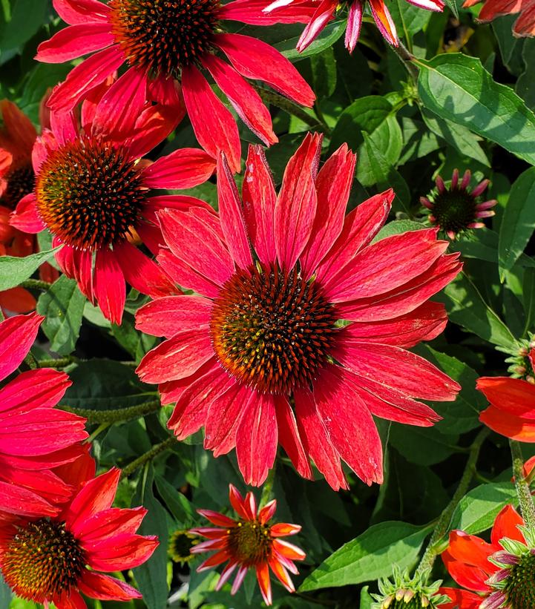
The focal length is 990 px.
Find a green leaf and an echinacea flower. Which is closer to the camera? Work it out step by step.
Green leaf: pixel (369, 556), depth ≈ 31.9 cm
Echinacea flower: pixel (293, 318), depth ≈ 28.3 cm
Comparison: 28.3 < 31.9
Answer: echinacea flower
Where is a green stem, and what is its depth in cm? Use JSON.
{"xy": [453, 504], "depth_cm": 31.9}
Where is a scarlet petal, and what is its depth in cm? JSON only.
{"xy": [297, 202], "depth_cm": 27.3}
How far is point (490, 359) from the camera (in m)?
0.411
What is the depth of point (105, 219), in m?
0.315
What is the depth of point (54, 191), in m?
0.315
